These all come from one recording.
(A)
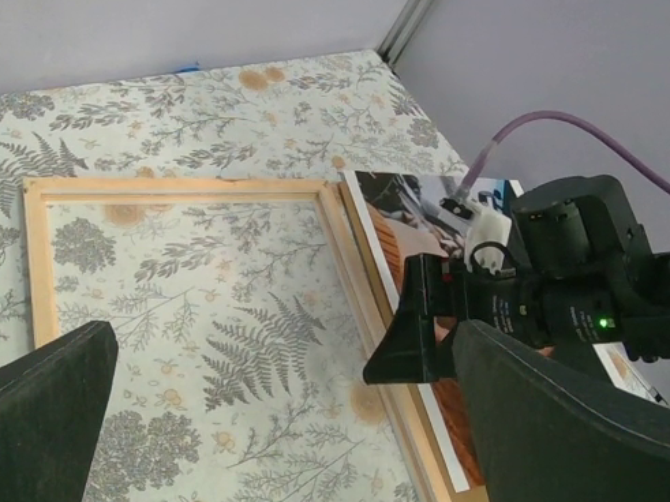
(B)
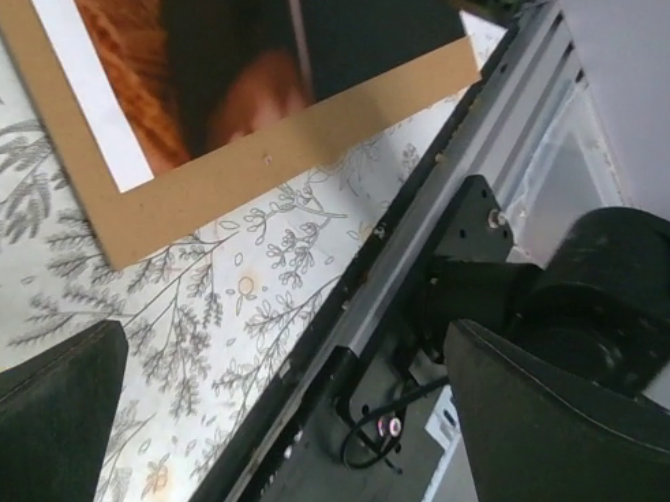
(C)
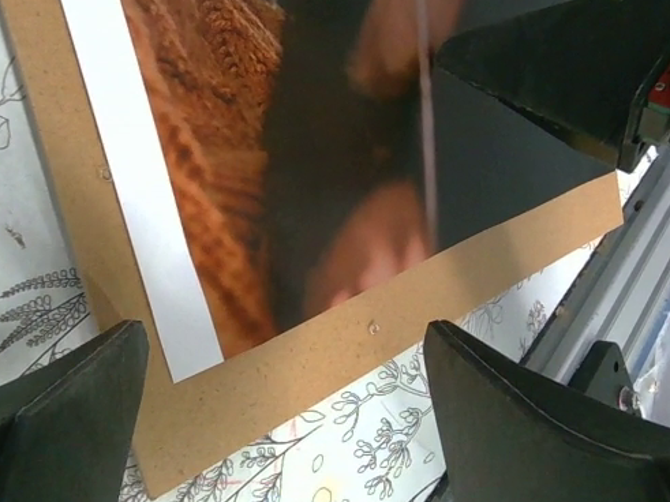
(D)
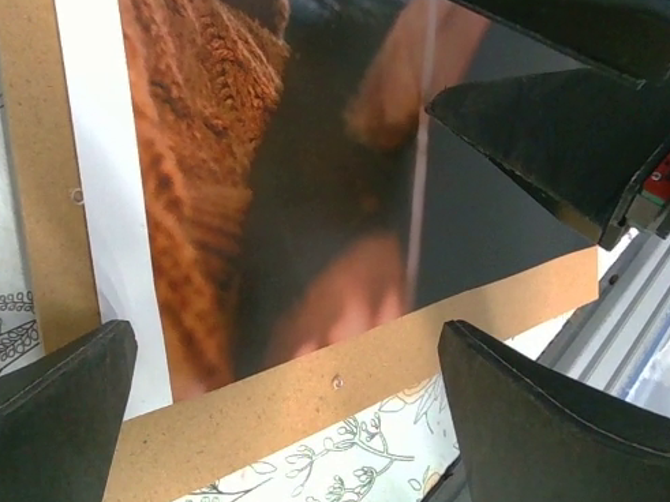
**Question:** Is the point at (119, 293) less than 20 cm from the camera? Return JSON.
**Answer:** {"value": true}

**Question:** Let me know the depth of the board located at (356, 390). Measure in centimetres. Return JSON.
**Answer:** {"value_cm": 21.5}

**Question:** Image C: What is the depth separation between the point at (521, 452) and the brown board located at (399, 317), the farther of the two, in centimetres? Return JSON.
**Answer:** {"value_cm": 13.6}

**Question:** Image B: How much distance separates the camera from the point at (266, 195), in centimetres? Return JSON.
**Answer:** {"value_cm": 29.6}

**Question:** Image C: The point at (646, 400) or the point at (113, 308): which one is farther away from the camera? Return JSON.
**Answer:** {"value": "point at (646, 400)"}

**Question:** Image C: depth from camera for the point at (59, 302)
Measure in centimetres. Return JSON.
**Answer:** {"value_cm": 14.6}

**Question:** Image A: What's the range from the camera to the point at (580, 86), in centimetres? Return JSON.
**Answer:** {"value_cm": 79.1}

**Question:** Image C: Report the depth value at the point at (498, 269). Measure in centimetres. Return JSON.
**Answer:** {"value_cm": 27.1}

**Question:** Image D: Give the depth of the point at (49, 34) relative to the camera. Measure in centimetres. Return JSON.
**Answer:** {"value_cm": 13.3}

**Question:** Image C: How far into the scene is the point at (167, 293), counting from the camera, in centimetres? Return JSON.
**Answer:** {"value_cm": 16.0}

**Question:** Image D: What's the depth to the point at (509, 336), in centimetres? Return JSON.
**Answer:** {"value_cm": 28.9}

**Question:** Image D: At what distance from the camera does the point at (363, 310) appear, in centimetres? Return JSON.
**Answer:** {"value_cm": 21.5}

